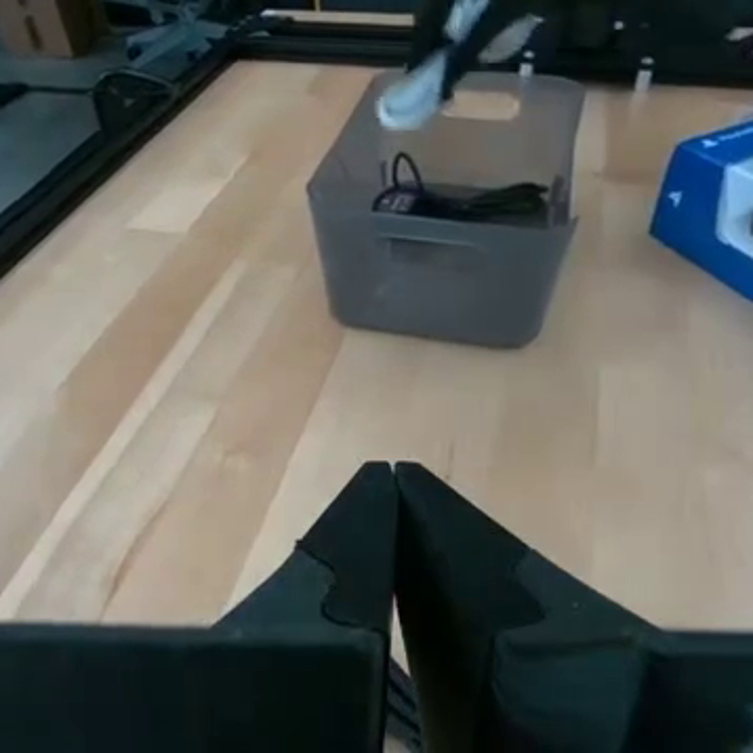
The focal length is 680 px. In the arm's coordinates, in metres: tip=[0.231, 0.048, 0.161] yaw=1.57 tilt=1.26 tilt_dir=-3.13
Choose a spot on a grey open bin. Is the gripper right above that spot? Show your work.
Grey open bin: pixel (449, 228)
Where the gripper would land: below the picture
Error right in the picture ≈ 0.048 m
Error up in the picture ≈ 0.237 m
Picture right, in the arm's axes = (cos(yaw), sin(yaw)) = (cos(1.57), sin(1.57)) = (0.001, 1.000)
Picture up, in the arm's axes = (-sin(yaw), cos(yaw)) = (-1.000, 0.001)
Move = error right * picture right + error up * picture up = 0.048 * (0.001, 1.000) + 0.237 * (-1.000, 0.001) = (-0.237, 0.048) m
Goal = tip + move = (0.231, 0.048) + (-0.237, 0.048) = (-0.006, 0.096) m
Length of the move = sqrt((-0.237)^2 + 0.048^2) = 0.242 m
Lined up (within 0.02 m)? 0.242 >= 0.02, so no
